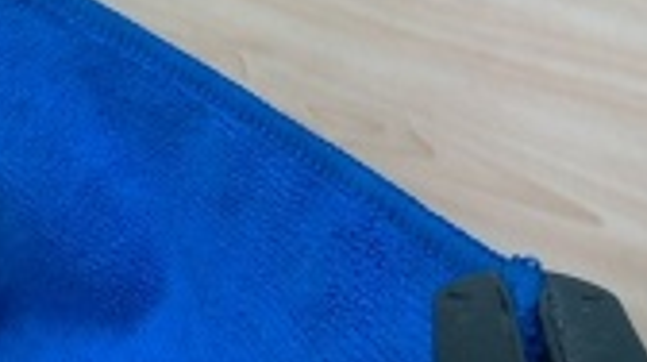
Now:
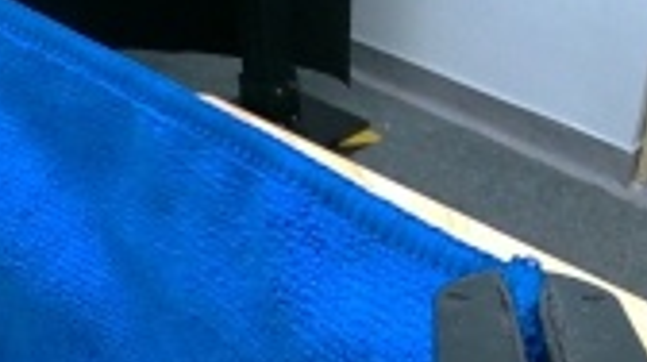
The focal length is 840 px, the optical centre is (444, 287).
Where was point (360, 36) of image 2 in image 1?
out of view
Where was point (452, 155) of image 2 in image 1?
out of view
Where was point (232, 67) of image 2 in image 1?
out of view
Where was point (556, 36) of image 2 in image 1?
out of view
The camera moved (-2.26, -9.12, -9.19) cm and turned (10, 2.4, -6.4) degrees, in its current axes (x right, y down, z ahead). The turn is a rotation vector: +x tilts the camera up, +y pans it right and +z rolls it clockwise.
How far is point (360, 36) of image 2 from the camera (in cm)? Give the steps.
In image 1: out of view, so can't triangulate
Estimated depth ≈ 201.5 cm
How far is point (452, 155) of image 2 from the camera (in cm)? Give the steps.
In image 1: out of view, so can't triangulate
Estimated depth ≈ 175.5 cm
